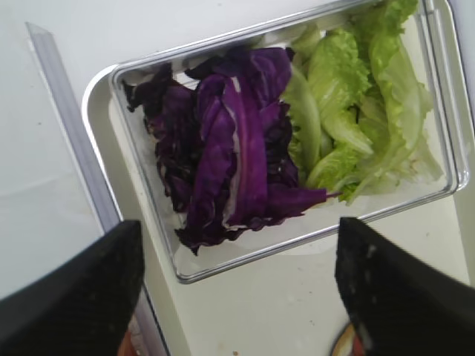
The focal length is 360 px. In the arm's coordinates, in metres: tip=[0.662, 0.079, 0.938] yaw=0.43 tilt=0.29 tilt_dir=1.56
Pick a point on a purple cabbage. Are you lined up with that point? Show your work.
Purple cabbage: at (231, 148)
Going straight down, the gripper lands at: (215, 186)
Offset right in the image ≈ 0.010 m
Offset up in the image ≈ 0.024 m
Image right, in the arm's axes = (cos(yaw), sin(yaw)) = (cos(0.43), sin(0.43)) = (0.909, 0.417)
Image up, in the arm's axes = (-sin(yaw), cos(yaw)) = (-0.417, 0.909)
Move = offset right · image right + offset up · image up = 0.010 · (0.909, 0.417) + 0.024 · (-0.417, 0.909) = (-0.001, 0.026) m
New position = tip + move = (0.662, 0.079) + (-0.001, 0.026) = (0.661, 0.105) m
Distance to move = √((-0.001)² + 0.026²) = 0.026 m
Lined up (within 0.02 m)? 0.026 ≥ 0.02, so no
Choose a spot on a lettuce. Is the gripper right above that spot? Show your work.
Lettuce: at (356, 111)
Going straight down, the gripper lands at: (215, 186)
Offset right in the image ≈ 0.094 m
Offset up in the image ≈ 0.046 m
Image right, in the arm's axes = (cos(yaw), sin(yaw)) = (cos(0.43), sin(0.43)) = (0.909, 0.417)
Image up, in the arm's axes = (-sin(yaw), cos(yaw)) = (-0.417, 0.909)
Move = offset right · image right + offset up · image up = 0.094 · (0.909, 0.417) + 0.046 · (-0.417, 0.909) = (0.066, 0.081) m
New position = tip + move = (0.662, 0.079) + (0.066, 0.081) = (0.728, 0.160) m
Distance to move = √(0.066² + 0.081²) = 0.104 m
Lined up (within 0.02 m)? 0.104 ≥ 0.02, so no
